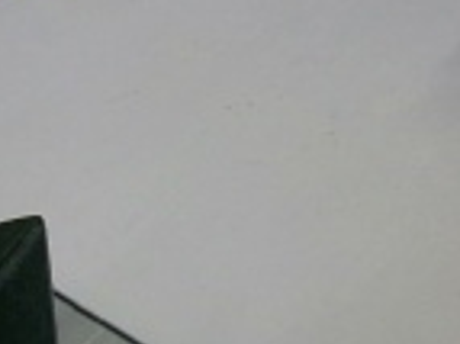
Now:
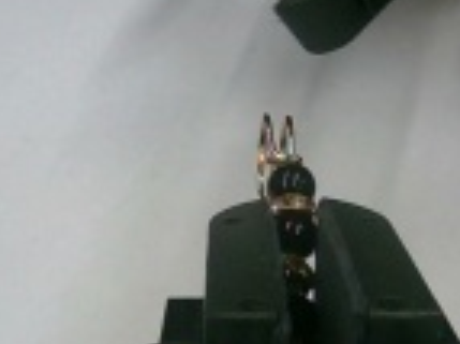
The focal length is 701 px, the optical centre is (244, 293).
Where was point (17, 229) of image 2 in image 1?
[384, 138]
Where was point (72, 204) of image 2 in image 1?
[425, 132]
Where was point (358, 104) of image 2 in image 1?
out of view
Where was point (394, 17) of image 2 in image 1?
out of view
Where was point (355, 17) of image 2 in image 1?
out of view
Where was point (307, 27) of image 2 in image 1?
out of view
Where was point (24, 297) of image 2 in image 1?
[386, 175]
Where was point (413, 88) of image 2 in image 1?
out of view
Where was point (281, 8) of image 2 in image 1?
out of view
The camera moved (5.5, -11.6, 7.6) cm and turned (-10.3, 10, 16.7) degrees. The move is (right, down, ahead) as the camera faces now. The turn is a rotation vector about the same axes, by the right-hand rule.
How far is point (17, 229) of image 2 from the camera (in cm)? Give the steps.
Match in image 1: (384, 138)
Lens distortion: small
Corrected for the turn = (384, 138) rotated by (10.3, -10, -16.7) degrees = (195, -15)
Shift in y = -15 - 229 = -244 px
Pixels from centre = -15 - 293 = -308 px
Depth = (focal length · move down - pixels from centre · move ahead) / shift = (701 · (-11.6) - (-308) · 7.6) / (-244) = (-8131.6 - (-2340.8)) / (-244) = -5790.8 / (-244) = 23.7 cm
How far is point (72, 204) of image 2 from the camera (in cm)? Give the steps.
Match in image 1: (425, 132)
Lens distortion: small
Corrected for the turn = (425, 132) rotated by (10.3, -10, -16.7) degrees = (233, -31)
Shift in y = -31 - 204 = -235 px
Pixels from centre = -31 - 293 = -324 px
Depth = (focal length · move down - pixels from centre · move ahead) / shift = (701 · (-11.6) - (-324) · 7.6) / (-235) = (-8131.6 - (-2462.4)) / (-235) = -5669.2 / (-235) = 24.1 cm
